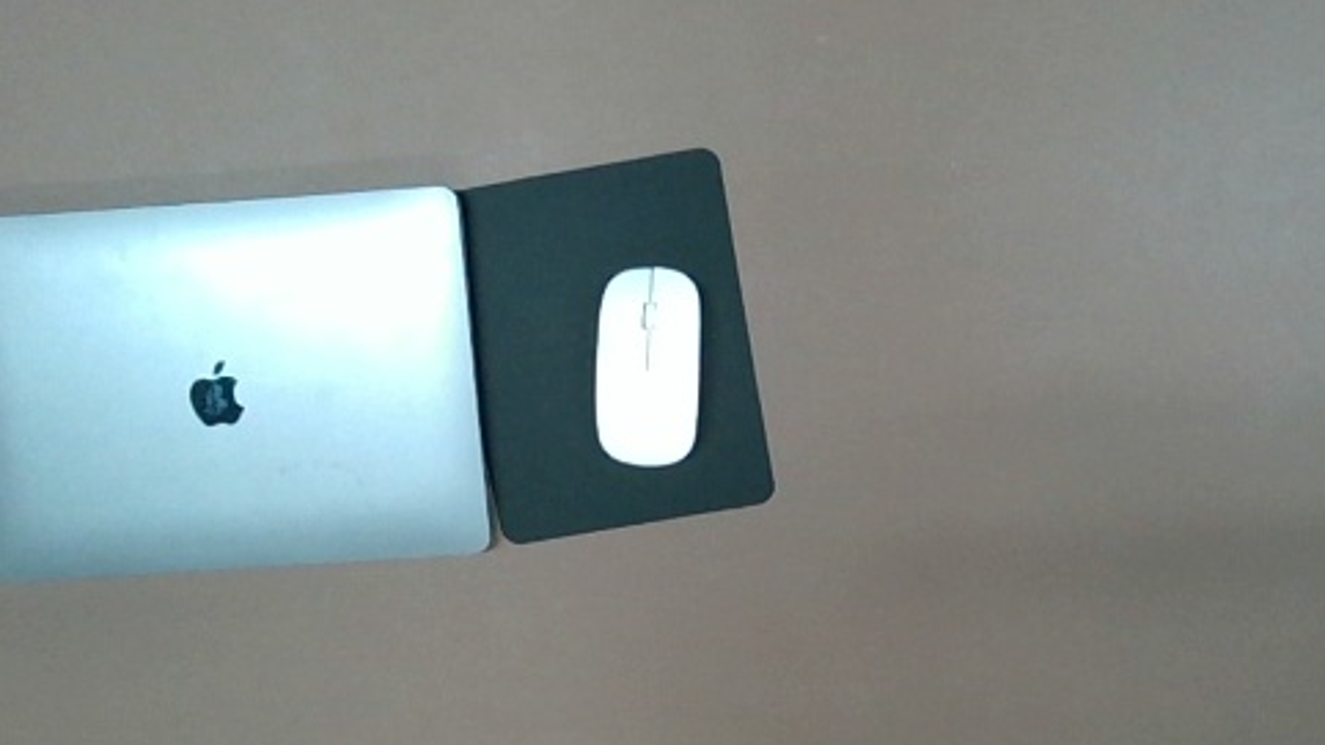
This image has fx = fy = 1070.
Pulling the dark apple logo toward the side edge of the photo it's closest to: right or left?
=> left
Suppose a fan blew on the dark apple logo from the side that faces away from the centre of the picture. Which way would it get pushed, right or left?
=> right
